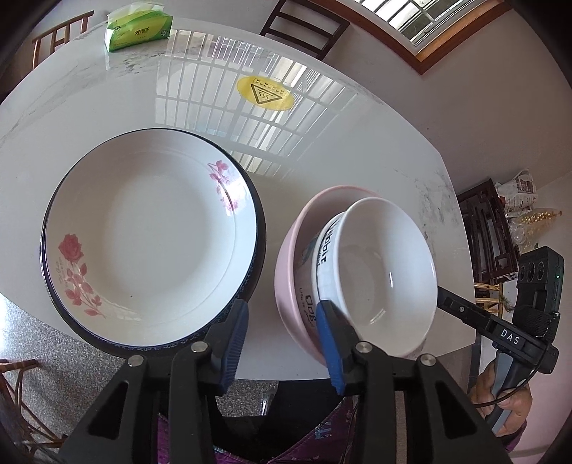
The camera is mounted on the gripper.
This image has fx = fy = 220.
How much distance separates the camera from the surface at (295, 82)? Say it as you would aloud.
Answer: Three hundred thirty-nine millimetres
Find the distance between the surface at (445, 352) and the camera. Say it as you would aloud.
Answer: Three hundred eleven millimetres
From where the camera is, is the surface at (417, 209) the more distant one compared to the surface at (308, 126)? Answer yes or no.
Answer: Yes
